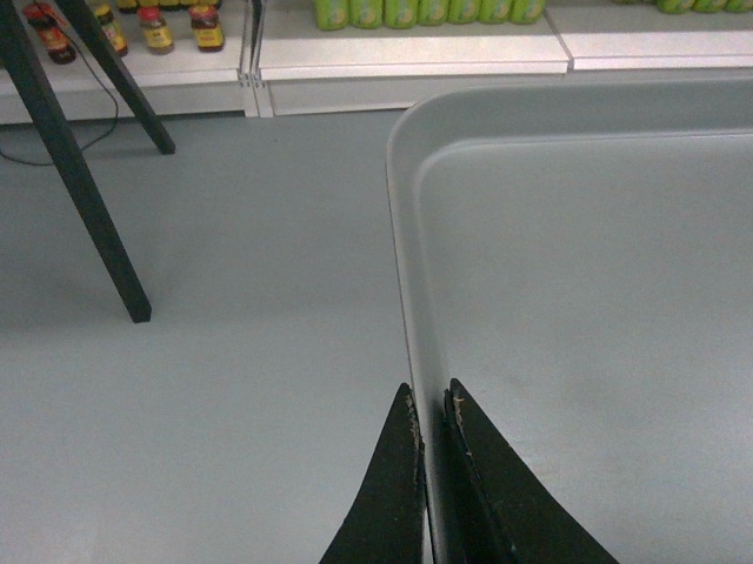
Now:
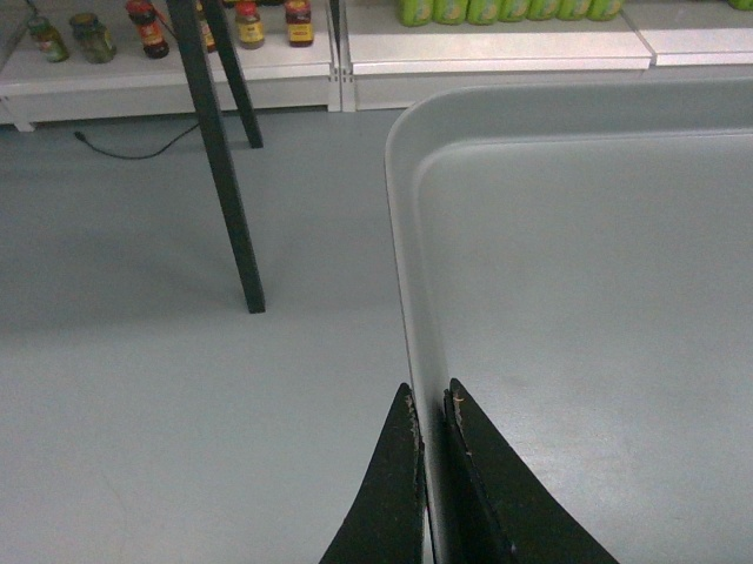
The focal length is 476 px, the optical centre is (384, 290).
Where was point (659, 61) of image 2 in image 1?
[576, 65]
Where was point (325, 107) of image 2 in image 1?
[242, 112]
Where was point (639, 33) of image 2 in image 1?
[560, 37]
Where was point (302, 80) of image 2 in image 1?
[213, 86]
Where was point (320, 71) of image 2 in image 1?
[226, 76]
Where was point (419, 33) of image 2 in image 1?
[335, 37]
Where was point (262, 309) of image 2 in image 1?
[148, 318]
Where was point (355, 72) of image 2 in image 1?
[266, 77]
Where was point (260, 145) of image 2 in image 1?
[171, 151]
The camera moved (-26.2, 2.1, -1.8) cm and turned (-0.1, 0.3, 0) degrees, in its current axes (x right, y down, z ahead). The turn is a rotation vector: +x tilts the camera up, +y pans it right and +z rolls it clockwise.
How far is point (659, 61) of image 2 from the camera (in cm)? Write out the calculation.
In image 1: (576, 65)
Lens distortion: small
Corrected for the turn = (576, 65) rotated by (0.1, -0.3, 0) degrees = (573, 64)
Shift in x = 573 - 659 = -86 px
Pixels from centre = 573 - 384 = 189 px
Depth = (focal length × move right - pixels from centre × move ahead) / shift = (476 × (-26.2) - 189 × (-1.8)) / (-86) = (-12471.2 - (-340.2)) / (-86) = -12131 / (-86) = 141.1 cm
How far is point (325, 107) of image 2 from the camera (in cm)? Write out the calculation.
In image 1: (242, 112)
Lens distortion: small
Corrected for the turn = (242, 112) rotated by (0.1, -0.3, 0) degrees = (239, 111)
Shift in x = 239 - 325 = -86 px
Pixels from centre = 239 - 384 = -145 px
Depth = (focal length × move right - pixels from centre × move ahead) / shift = (476 × (-26.2) - (-145) × (-1.8)) / (-86) = (-12471.2 - 261) / (-86) = -12732.2 / (-86) = 148.0 cm
